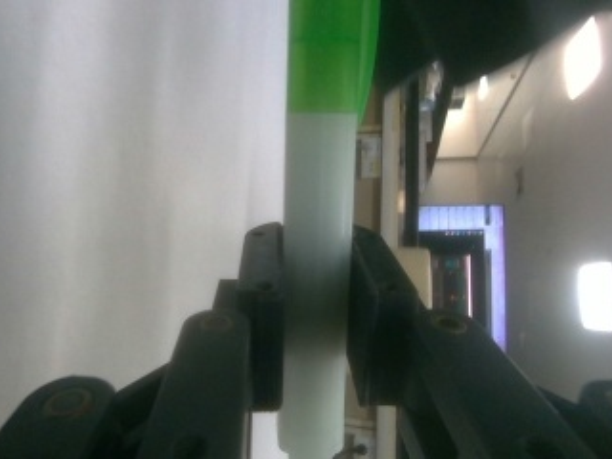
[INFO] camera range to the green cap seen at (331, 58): 2.9 in.
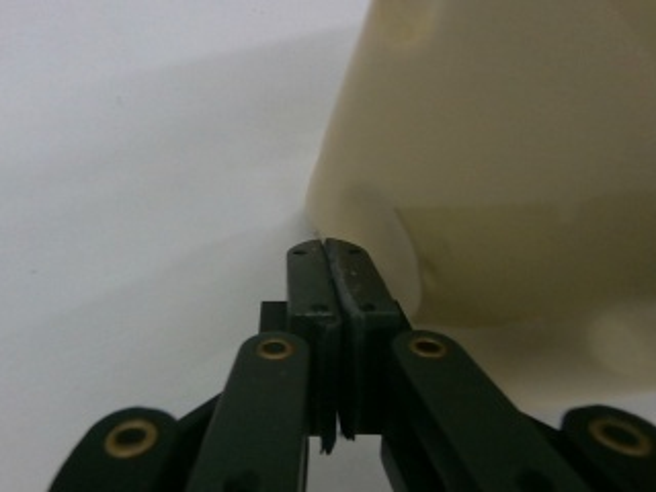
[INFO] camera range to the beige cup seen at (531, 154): 2.8 in.
